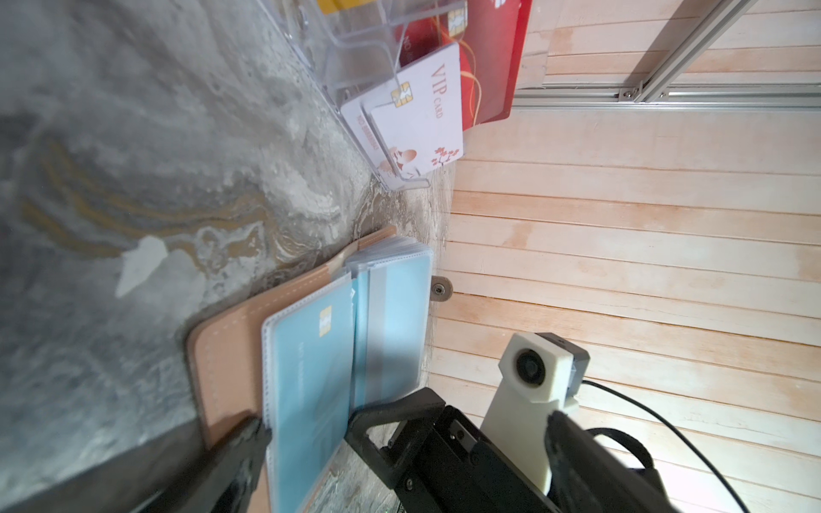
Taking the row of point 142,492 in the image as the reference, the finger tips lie above it.
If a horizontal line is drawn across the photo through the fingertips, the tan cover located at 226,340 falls above it.
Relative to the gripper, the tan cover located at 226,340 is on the left.
